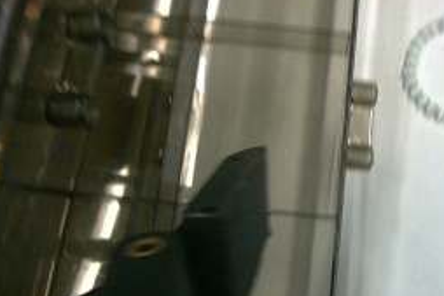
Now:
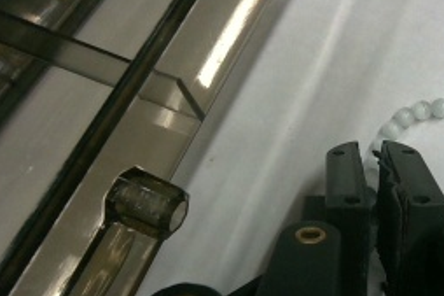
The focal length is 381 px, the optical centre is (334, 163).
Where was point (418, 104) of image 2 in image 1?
[441, 16]
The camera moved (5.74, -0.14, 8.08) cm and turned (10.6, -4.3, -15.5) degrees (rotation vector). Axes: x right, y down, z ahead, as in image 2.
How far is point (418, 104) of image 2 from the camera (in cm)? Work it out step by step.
In image 1: (441, 16)
Lens distortion: small
Corrected for the turn = (441, 16) rotated by (-10.6, 4.3, 15.5) degrees = (492, 125)
Disparity in x = 492 - 418 = 74 px
Pixels from centre = 492 - 334 = 158 px
Depth = (focal length * move right - pixels from centre * move ahead) / disparity = (381 * 5.74 - 158 * 8.08) / 74 = (2186.94 - 1276.64) / 74 = 910.3 / 74 = 12.3 cm
